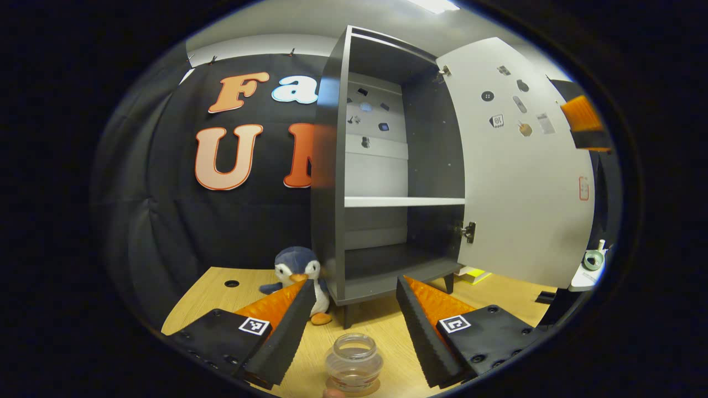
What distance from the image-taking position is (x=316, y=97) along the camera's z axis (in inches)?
28.16

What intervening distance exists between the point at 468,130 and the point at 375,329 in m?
0.62

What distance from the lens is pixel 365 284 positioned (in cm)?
33.6

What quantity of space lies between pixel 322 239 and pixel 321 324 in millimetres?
247

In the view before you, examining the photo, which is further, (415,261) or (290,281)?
(415,261)

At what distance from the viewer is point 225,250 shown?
1.886ft

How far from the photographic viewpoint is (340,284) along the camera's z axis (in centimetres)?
27.7

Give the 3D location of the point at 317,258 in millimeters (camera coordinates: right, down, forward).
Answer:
(-73, 135, 343)

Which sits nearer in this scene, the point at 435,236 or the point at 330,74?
the point at 330,74

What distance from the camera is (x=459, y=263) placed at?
383mm

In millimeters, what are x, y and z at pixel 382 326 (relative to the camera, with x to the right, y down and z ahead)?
(70, 331, 310)

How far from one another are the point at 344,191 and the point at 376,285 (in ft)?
0.76

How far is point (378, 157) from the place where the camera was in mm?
614

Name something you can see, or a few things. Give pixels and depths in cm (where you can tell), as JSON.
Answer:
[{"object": "bottle", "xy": [353, 364]}, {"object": "cabinet", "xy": [332, 221], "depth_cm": 28.2}, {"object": "plush penguin", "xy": [301, 276]}, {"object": "coaster", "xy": [373, 387]}]

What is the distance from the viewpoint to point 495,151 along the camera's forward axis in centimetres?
30.4

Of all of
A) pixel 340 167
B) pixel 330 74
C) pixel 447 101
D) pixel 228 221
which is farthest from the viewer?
pixel 228 221

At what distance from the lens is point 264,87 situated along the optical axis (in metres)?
0.62

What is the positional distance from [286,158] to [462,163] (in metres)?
0.63
